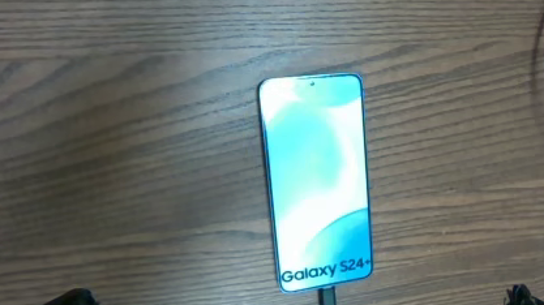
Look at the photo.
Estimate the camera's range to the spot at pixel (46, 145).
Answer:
Around 282 millimeters
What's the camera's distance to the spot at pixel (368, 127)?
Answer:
Around 319 millimeters
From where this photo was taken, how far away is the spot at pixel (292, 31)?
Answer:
Around 300 millimeters
